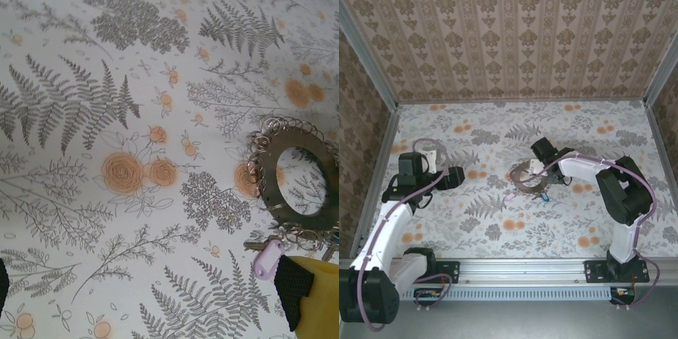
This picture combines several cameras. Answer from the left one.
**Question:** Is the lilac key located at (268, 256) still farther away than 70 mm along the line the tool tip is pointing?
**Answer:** Yes

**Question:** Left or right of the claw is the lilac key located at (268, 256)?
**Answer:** Right

